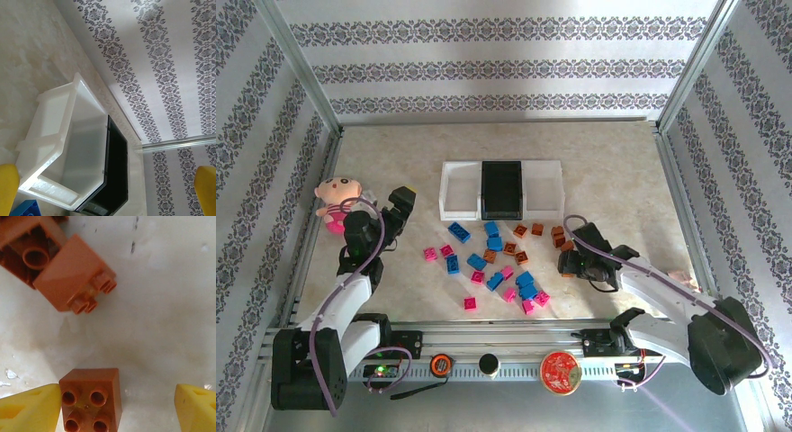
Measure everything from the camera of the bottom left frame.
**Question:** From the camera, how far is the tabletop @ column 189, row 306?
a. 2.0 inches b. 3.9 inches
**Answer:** b.

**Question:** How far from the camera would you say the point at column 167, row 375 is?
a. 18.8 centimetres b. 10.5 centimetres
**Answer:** b.

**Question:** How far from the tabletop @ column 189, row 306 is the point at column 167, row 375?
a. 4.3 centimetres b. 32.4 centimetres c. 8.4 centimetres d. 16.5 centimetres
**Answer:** a.

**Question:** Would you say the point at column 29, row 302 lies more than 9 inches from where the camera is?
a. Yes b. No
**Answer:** b.

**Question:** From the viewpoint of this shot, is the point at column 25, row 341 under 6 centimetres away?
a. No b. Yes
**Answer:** a.

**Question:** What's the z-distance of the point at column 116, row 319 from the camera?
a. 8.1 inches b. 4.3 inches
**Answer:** b.

